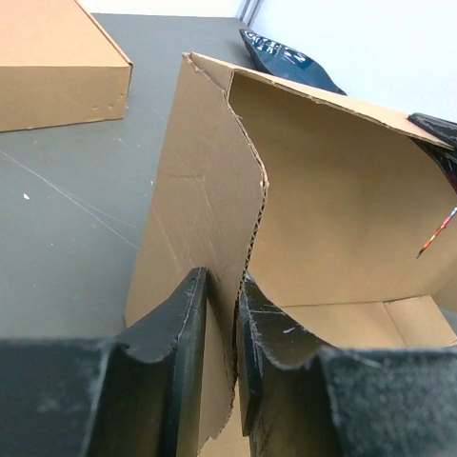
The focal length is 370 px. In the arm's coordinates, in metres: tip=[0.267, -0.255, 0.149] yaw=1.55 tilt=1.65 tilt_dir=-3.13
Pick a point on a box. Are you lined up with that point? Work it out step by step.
Box: at (16, 64)
Where the gripper would land if it went straight down: (148, 395)
Gap right in the picture ≈ -0.160 m
Gap up in the picture ≈ 0.221 m
Picture right, in the arm's axes = (cos(yaw), sin(yaw)) = (cos(1.55), sin(1.55)) = (0.021, 1.000)
Picture up, in the arm's axes = (-sin(yaw), cos(yaw)) = (-1.000, 0.021)
Move = gap right × picture right + gap up × picture up = -0.160 × (0.021, 1.000) + 0.221 × (-1.000, 0.021) = (-0.224, -0.155) m
New position = tip + move = (0.267, -0.255) + (-0.224, -0.155) = (0.043, -0.410) m
Distance to move = √((-0.224)² + (-0.155)²) = 0.272 m
Lined up (within 0.02 m)? 0.272 ≥ 0.02, so no
